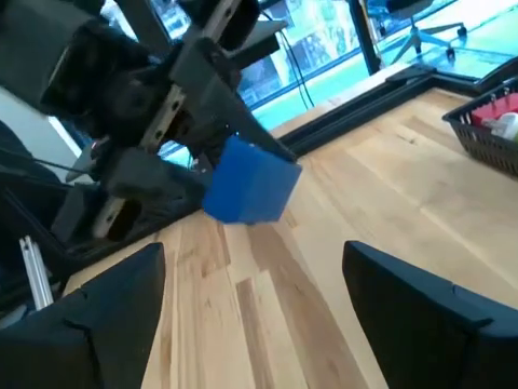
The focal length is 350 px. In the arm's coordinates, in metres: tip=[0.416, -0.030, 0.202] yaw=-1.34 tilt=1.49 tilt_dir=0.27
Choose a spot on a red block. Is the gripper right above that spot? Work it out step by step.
Red block: pixel (517, 103)
Where the gripper would land: below the picture
Error right in the picture ~ 0.245 m
Error up in the picture ~ 0.262 m
Picture right, in the arm's axes = (cos(yaw), sin(yaw)) = (cos(-1.34), sin(-1.34)) = (0.229, -0.973)
Picture up, in the arm's axes = (-sin(yaw), cos(yaw)) = (0.973, 0.229)
Move = error right * picture right + error up * picture up = 0.245 * (0.229, -0.973) + 0.262 * (0.973, 0.229) = (0.311, -0.178) m
Goal = tip + move = (0.416, -0.030) + (0.311, -0.178) = (0.727, -0.208) m
Length of the move = sqrt(0.311**2 + (-0.178)**2) = 0.358 m
Lined up (within 0.02 m)? 0.358 >= 0.02, so no
